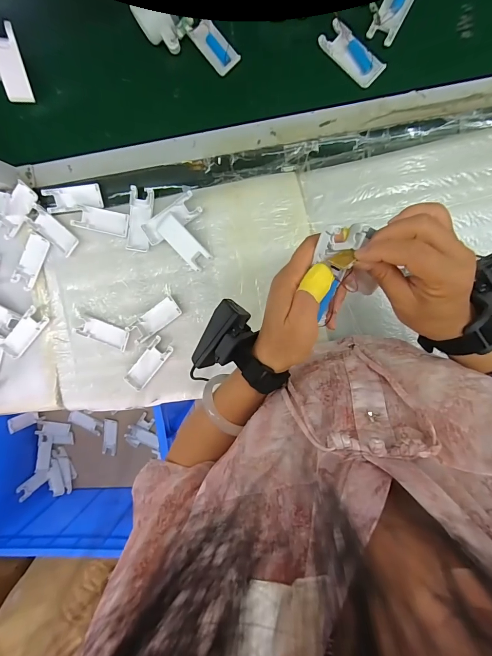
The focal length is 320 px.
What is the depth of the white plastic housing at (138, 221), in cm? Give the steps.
Endpoints: (148, 188), (143, 252)
Actual size ≈ 11.0 cm
Size in pixels = sqrt((148 - 143)^2 + (252 - 188)^2) = 64 px
Depth = focal length * actual size / size in pixels = 320 * 11.0 / 64 = 55.0 cm
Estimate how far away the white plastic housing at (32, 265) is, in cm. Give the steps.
Endpoints: (45, 239), (24, 289)
Actual size ≈ 10.1 cm
Size in pixels = sqrt((45 - 24)^2 + (289 - 239)^2) = 54 px
Depth = focal length * actual size / size in pixels = 320 * 10.1 / 54 = 59.9 cm
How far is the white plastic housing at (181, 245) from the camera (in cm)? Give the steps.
Endpoints: (159, 224), (201, 268)
Actual size ≈ 10.1 cm
Size in pixels = sqrt((201 - 159)^2 + (268 - 224)^2) = 61 px
Depth = focal length * actual size / size in pixels = 320 * 10.1 / 61 = 53.0 cm
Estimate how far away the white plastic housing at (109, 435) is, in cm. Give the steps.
Endpoints: (110, 419), (108, 454)
Actual size ≈ 10.1 cm
Size in pixels = sqrt((110 - 108)^2 + (454 - 419)^2) = 35 px
Depth = focal length * actual size / size in pixels = 320 * 10.1 / 35 = 92.3 cm
